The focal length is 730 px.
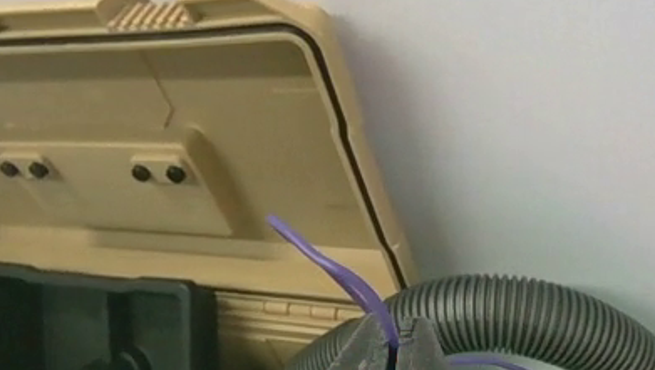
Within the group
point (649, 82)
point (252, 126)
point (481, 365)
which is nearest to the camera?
point (649, 82)

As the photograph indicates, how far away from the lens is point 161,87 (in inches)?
18.49

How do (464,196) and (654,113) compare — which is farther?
(464,196)

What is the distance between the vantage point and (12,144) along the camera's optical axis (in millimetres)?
551

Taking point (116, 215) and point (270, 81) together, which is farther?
point (116, 215)

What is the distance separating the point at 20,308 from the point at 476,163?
39.8 cm

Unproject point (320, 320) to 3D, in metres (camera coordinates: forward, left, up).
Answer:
(0.510, 0.003, -0.096)

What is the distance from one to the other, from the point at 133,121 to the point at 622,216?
1.040 ft

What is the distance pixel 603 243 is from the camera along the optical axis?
0.417m

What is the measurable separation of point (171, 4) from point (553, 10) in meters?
0.190

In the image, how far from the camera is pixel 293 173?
482mm

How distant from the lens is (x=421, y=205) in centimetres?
45.8

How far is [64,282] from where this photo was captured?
0.553m

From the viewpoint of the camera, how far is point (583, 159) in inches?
15.01

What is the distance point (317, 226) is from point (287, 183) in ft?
0.145

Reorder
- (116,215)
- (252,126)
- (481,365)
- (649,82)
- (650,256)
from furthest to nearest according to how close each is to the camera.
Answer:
(116,215)
(481,365)
(252,126)
(650,256)
(649,82)

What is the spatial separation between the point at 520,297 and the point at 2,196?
450 mm

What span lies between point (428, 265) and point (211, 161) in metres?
0.161

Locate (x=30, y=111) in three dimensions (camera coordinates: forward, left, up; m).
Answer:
(0.535, 0.201, 0.049)

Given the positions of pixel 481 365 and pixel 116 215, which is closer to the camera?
pixel 481 365

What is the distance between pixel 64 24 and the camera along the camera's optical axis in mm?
414

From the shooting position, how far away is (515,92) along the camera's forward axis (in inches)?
14.59

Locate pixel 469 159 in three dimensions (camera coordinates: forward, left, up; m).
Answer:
(0.415, -0.083, 0.014)
